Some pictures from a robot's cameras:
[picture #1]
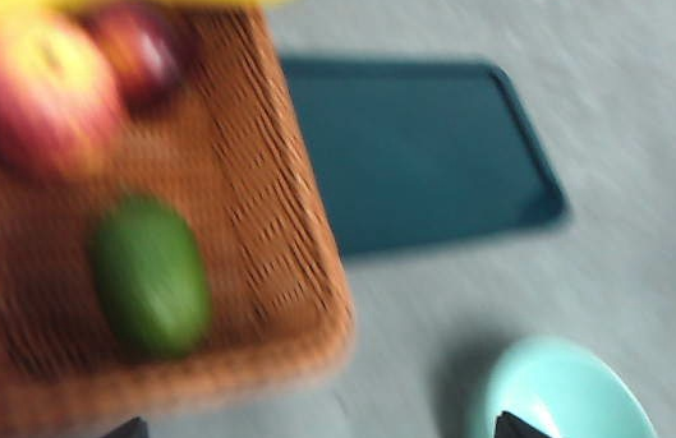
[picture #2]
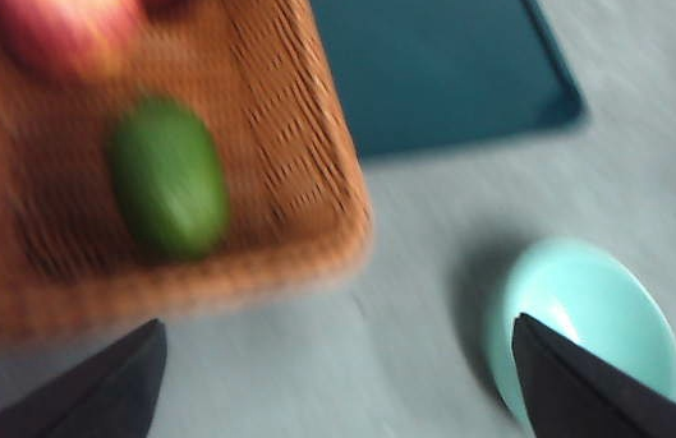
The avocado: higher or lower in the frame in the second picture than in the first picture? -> higher
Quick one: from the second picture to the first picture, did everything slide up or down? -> down
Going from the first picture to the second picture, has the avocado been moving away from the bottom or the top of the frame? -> the bottom
